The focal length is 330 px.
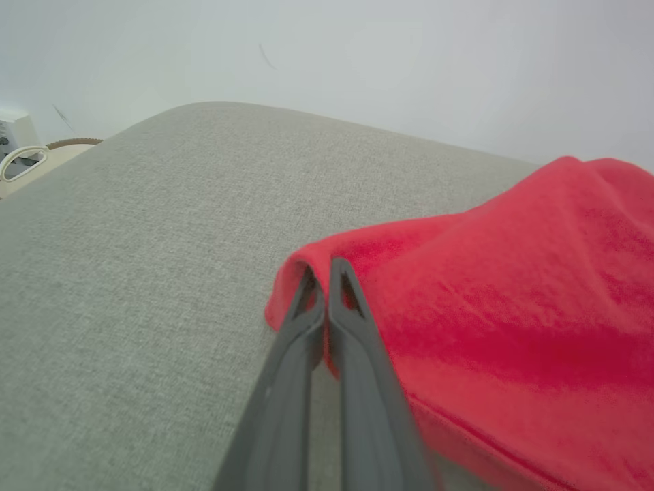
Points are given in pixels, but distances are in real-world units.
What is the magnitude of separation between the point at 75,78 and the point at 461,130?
64.3 cm

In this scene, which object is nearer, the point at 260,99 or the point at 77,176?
the point at 77,176

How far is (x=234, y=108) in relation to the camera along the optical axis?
34.2 cm

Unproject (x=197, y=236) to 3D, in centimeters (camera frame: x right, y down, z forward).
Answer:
(-7.3, -0.5, 18.4)

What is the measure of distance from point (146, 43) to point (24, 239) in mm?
461

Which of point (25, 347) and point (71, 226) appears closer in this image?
point (25, 347)

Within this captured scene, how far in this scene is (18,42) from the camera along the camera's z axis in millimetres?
535

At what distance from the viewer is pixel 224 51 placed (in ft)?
1.61

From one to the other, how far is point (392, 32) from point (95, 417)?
49.0 centimetres

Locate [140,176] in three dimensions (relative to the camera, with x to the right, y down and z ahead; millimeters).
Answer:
(-130, -48, 228)

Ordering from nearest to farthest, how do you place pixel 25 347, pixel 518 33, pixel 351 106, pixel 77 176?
pixel 25 347 → pixel 77 176 → pixel 518 33 → pixel 351 106

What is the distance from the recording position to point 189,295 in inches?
6.08

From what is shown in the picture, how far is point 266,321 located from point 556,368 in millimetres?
128

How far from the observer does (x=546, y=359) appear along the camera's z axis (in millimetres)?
138

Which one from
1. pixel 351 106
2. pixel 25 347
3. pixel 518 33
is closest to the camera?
pixel 25 347

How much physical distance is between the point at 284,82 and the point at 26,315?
1.490ft

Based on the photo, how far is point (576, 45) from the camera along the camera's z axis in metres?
0.39

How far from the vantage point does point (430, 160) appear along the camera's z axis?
0.926 feet

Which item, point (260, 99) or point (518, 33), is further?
point (260, 99)

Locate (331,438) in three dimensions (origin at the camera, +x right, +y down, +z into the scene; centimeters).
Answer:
(0.2, 6.9, 11.4)

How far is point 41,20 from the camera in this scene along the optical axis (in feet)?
1.66

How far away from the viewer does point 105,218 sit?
0.629 ft

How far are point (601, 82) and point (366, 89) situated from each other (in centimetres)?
29.5
